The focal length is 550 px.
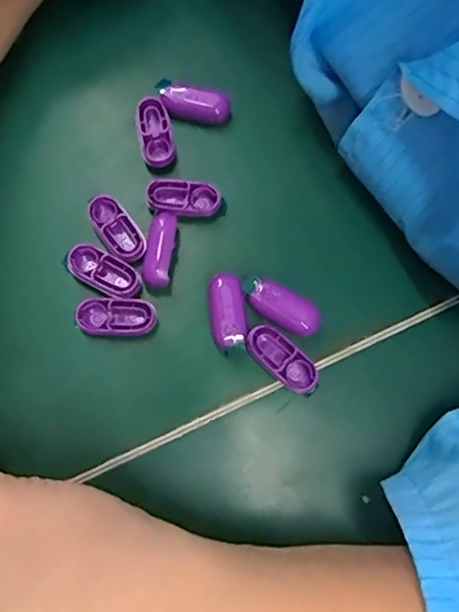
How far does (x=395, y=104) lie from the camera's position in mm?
218

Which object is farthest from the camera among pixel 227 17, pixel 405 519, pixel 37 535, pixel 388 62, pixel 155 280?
pixel 227 17

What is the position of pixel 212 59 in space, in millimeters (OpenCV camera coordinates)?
(-9, -131, 282)

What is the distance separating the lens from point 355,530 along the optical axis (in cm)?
23.0

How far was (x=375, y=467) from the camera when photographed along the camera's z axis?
0.245 m

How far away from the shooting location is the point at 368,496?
0.238m

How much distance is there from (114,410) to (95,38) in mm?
188

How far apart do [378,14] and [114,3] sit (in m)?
0.145

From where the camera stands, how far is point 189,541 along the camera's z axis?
177mm

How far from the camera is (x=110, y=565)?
16.4 cm

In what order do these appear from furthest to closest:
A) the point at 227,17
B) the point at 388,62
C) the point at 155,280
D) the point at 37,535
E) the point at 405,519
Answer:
the point at 227,17 → the point at 155,280 → the point at 388,62 → the point at 405,519 → the point at 37,535

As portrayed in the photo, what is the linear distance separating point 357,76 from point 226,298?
0.108m

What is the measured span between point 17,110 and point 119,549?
0.203 meters

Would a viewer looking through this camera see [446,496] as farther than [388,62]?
No

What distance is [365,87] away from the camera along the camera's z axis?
0.225m

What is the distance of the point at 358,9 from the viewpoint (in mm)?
208

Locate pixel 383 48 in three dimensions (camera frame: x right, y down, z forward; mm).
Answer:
(61, -101, 212)

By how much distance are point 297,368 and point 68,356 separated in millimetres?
108

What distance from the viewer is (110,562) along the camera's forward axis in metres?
0.165

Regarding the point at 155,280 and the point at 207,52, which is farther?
the point at 207,52

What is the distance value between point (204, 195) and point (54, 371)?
0.108 metres

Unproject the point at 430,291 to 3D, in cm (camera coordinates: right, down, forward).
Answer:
(9.1, -0.7, 25.6)

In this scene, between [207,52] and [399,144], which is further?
[207,52]
